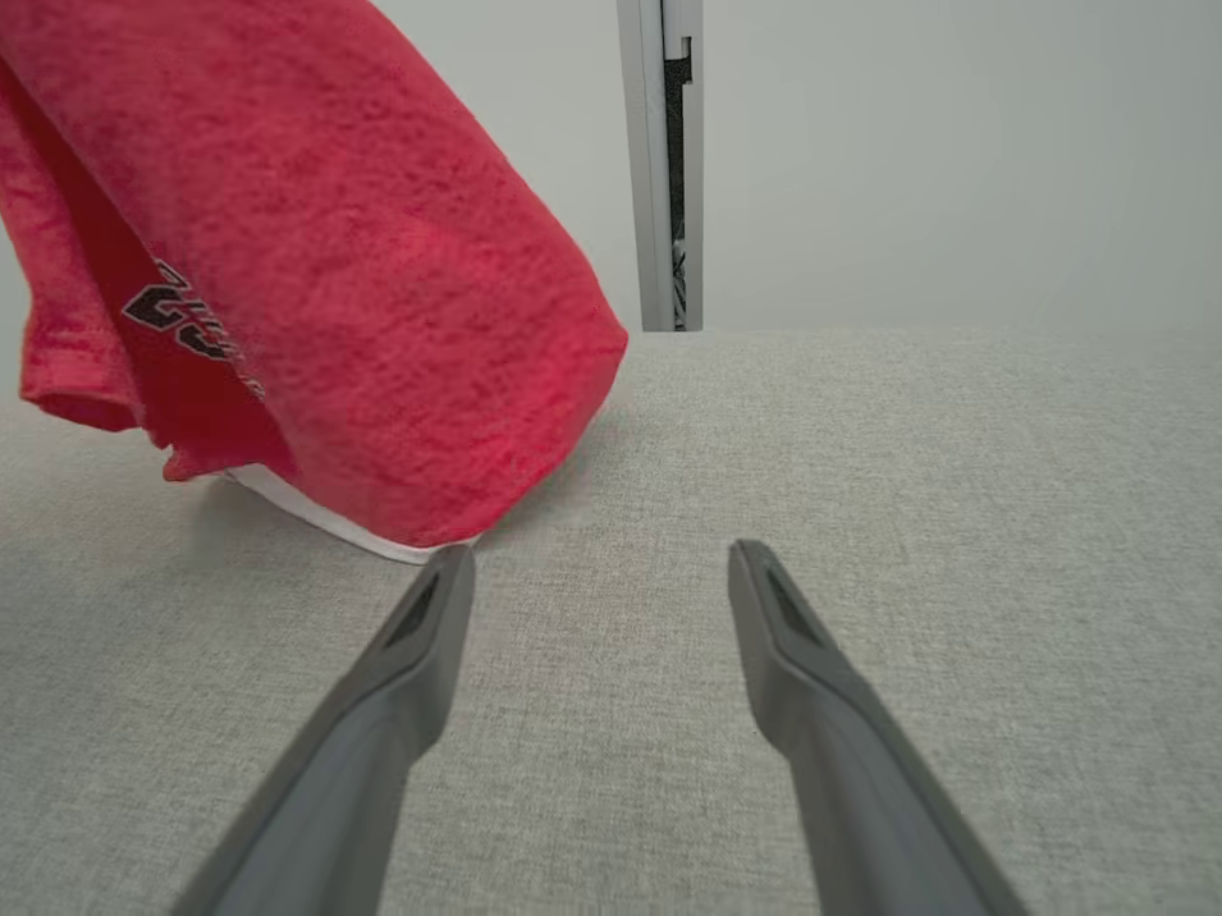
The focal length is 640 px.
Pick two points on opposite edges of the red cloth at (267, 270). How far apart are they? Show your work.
Actual size ≈ 15.6 cm
Opposite edges: (24, 270), (590, 270)
Size in pixels = 590 - 24 = 566 px
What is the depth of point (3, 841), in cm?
15.6
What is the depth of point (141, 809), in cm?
15.8
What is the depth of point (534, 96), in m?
0.550
